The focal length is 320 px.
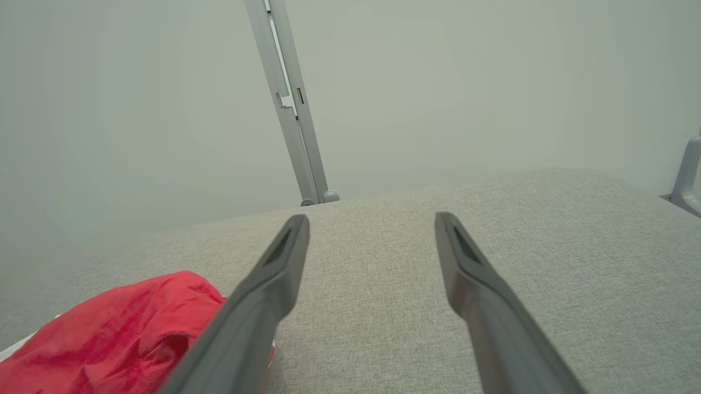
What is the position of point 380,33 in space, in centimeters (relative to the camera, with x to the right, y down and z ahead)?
(6.4, -34.1, 65.4)

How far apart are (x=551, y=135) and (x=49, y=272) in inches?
38.96

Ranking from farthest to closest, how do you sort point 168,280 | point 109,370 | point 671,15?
point 671,15 > point 168,280 > point 109,370

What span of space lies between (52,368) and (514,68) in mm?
842

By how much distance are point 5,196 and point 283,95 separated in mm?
777

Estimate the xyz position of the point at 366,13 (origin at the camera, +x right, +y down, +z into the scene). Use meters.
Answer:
(0.033, -0.373, 0.639)

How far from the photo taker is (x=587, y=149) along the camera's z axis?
0.759m

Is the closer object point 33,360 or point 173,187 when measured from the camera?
point 33,360

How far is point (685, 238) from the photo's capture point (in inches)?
11.06

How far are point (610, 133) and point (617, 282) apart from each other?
683 millimetres

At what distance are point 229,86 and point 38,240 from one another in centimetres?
70.7

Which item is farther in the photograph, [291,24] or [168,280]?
[291,24]

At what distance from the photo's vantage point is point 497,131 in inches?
29.23

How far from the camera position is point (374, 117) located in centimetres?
73.0

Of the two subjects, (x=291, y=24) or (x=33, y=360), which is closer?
(x=33, y=360)

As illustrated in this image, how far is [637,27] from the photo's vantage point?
0.638 meters

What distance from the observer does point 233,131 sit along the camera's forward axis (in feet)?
2.411

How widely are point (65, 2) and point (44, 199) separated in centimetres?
48.4

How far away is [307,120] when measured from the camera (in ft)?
2.418

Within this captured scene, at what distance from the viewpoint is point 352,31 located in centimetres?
65.4

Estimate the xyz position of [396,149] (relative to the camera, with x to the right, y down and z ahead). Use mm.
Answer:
(112, -114, 765)

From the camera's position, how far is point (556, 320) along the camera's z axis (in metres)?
0.226

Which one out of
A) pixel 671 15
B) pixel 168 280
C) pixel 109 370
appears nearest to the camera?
pixel 109 370
